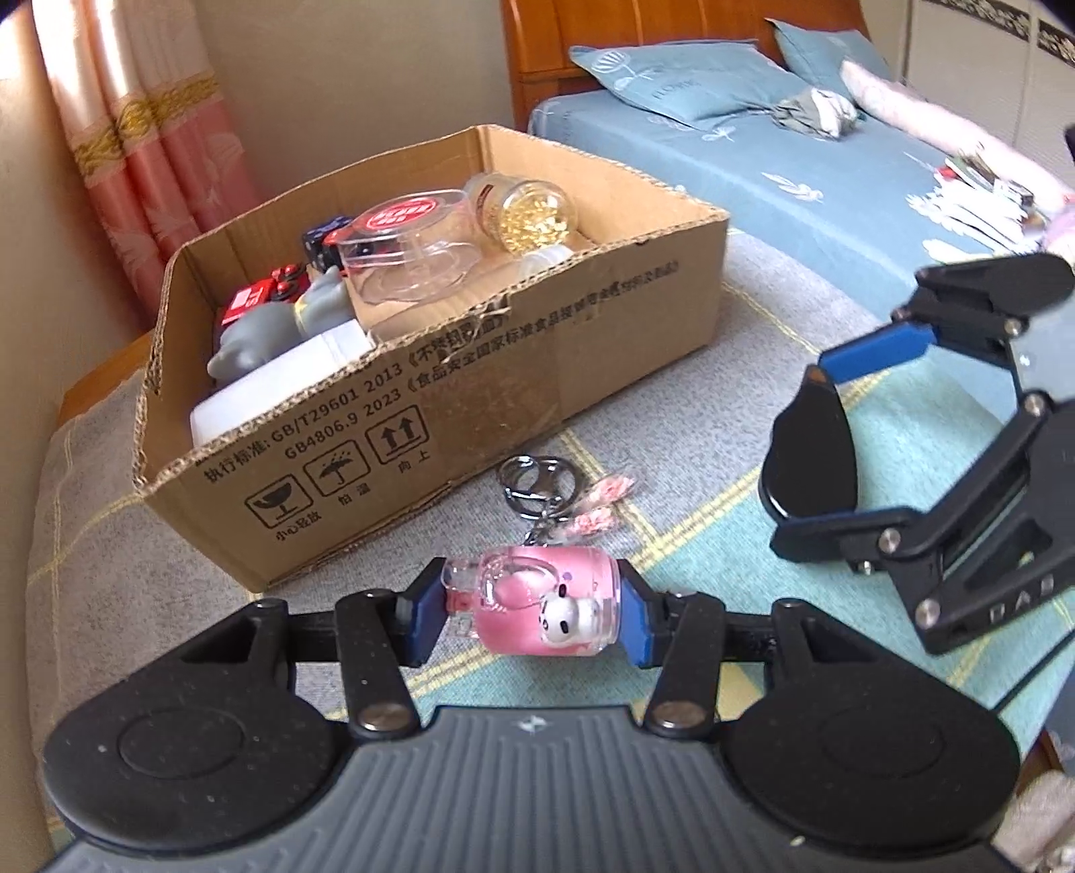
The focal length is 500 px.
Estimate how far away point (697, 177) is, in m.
0.717
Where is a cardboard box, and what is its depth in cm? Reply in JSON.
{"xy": [360, 450], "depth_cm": 16.3}
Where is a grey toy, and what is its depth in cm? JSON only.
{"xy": [274, 326], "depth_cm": 20.0}
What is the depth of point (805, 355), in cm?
24.2
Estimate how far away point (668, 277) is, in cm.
19.2
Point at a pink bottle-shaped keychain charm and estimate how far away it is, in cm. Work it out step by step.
Pixel: (528, 598)
Edge pixels: (530, 654), (531, 546)
Size in pixels = √((531 − 530)² + (654 − 546)²) = 108 px
Actual size ≈ 3.0 cm
Depth = focal length × actual size / size in pixels = 500 × 3.0 / 108 = 13.9 cm
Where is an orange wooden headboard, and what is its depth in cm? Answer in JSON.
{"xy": [539, 28], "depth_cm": 90.3}
